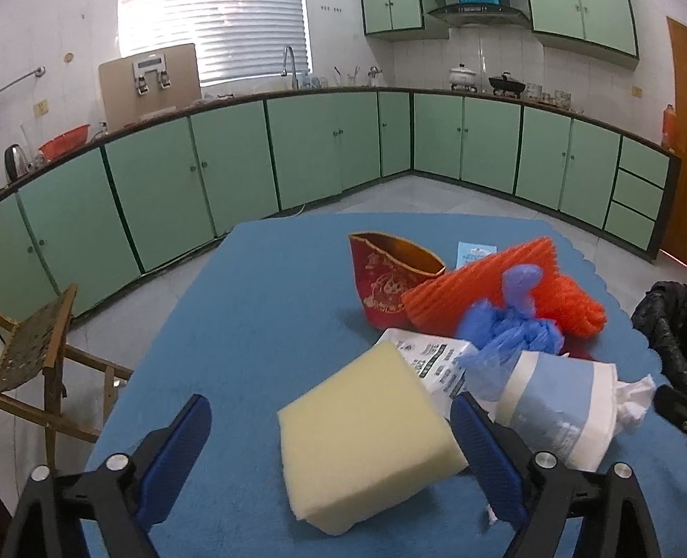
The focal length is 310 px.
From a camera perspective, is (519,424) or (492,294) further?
(492,294)

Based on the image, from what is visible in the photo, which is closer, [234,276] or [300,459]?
[300,459]

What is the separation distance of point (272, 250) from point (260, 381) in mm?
228

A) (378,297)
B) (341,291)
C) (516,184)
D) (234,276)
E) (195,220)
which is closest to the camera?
(378,297)

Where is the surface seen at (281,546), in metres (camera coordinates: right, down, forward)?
(-0.034, 0.152, 0.128)

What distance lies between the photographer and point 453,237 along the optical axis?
1.426 feet

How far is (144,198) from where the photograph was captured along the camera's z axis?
3.886 ft

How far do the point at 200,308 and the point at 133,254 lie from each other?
1.236 meters

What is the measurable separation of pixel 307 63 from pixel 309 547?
2.610 m

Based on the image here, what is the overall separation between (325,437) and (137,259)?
1.487m

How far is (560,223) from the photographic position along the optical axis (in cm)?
169.4

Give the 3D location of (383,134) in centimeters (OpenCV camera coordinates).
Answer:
(30.0, -106.7, 212.3)

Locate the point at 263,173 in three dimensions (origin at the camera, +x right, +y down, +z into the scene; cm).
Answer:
(-42.8, -58.3, 159.6)

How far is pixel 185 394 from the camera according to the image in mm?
225

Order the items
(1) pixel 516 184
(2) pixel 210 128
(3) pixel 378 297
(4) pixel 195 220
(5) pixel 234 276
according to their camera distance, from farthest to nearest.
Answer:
1. (1) pixel 516 184
2. (4) pixel 195 220
3. (2) pixel 210 128
4. (5) pixel 234 276
5. (3) pixel 378 297

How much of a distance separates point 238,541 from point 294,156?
1795 millimetres

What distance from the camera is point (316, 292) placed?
33.8 centimetres

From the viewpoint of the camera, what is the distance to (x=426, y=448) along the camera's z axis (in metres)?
0.119

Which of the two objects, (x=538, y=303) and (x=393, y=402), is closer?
(x=393, y=402)

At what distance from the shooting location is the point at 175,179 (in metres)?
1.262

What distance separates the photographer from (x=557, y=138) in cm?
152.0

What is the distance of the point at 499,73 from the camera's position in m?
1.925

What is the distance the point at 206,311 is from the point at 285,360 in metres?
0.126
